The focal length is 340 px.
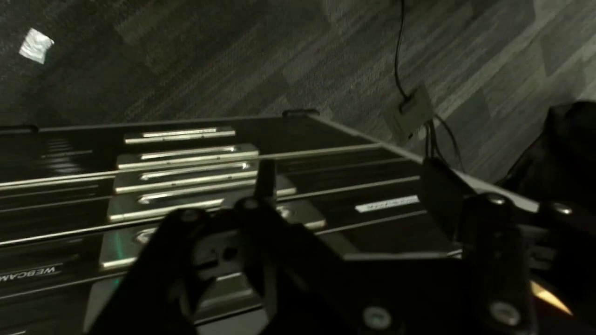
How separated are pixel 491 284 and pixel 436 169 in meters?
0.099

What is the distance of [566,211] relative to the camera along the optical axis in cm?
11.8

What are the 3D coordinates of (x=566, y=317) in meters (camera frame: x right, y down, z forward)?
(0.060, 0.033, 0.077)

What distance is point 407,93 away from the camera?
4.423 ft

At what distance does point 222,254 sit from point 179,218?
18 millimetres

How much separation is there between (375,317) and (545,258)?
8.7 centimetres

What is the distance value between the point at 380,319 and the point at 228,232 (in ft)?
0.181

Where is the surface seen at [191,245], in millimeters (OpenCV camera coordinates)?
(-33, 24, 106)

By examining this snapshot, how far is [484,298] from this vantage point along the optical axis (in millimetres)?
71

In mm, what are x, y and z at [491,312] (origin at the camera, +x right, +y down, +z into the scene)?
(39, 29, 70)

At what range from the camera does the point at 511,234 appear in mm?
96

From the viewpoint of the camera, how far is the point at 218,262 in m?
0.114

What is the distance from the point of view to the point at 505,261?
0.084 meters

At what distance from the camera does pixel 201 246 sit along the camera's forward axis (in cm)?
10.9

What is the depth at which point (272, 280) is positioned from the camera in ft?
0.306

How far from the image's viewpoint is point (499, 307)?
69mm
